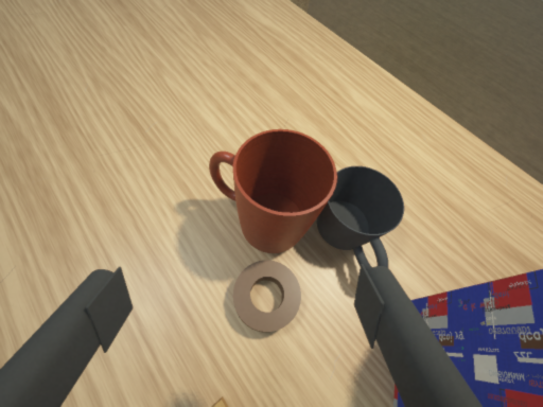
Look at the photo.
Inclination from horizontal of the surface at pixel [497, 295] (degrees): 90°
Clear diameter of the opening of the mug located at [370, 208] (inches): 3 inches
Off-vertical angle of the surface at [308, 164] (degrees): 1°
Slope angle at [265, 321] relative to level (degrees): 0°
